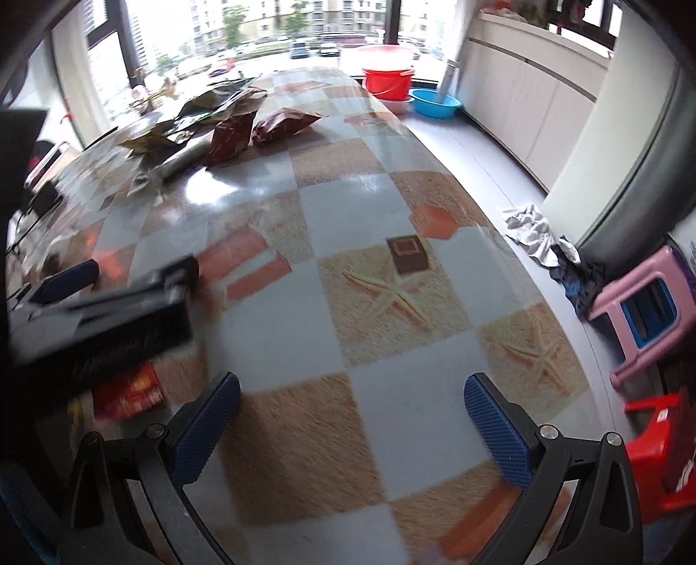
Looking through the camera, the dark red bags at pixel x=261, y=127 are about 20.7 centimeters away.
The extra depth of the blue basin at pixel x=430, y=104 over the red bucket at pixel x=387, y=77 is 17.8 centimeters.
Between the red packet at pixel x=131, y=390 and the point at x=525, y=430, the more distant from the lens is the red packet at pixel x=131, y=390.
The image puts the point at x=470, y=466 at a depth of 9.3 centimeters.
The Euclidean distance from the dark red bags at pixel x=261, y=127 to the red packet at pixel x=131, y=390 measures 23.8 centimeters.
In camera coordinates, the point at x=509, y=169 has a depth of 114.2 centimeters.
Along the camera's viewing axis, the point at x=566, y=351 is 11.7 centimeters out.
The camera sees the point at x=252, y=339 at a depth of 12.3 centimeters.
